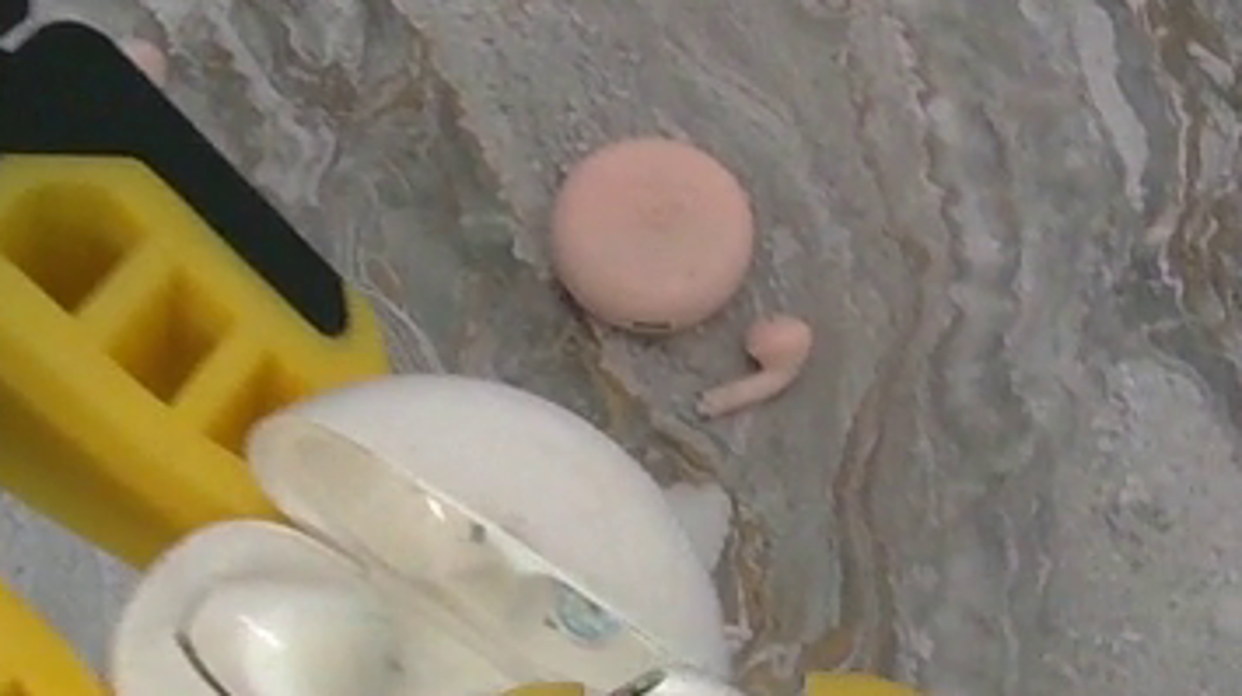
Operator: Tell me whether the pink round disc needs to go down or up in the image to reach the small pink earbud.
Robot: Down.
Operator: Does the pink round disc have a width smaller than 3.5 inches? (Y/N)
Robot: Y.
